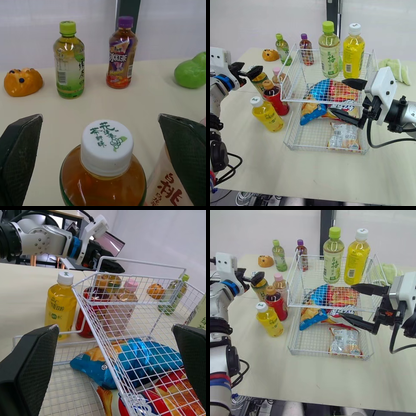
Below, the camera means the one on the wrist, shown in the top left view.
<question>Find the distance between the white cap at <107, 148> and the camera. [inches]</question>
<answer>Maybe 3.4 inches.</answer>
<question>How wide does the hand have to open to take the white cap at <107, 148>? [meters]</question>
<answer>It measures about 0.027 meters.</answer>
